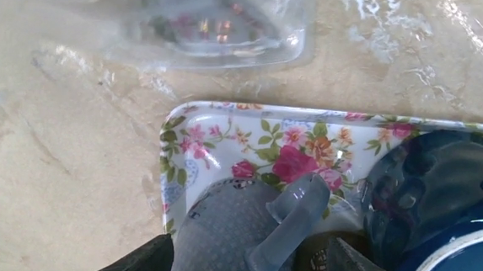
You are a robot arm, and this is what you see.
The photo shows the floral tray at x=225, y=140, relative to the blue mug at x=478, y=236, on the left.
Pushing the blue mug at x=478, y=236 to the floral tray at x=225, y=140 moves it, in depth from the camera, farther
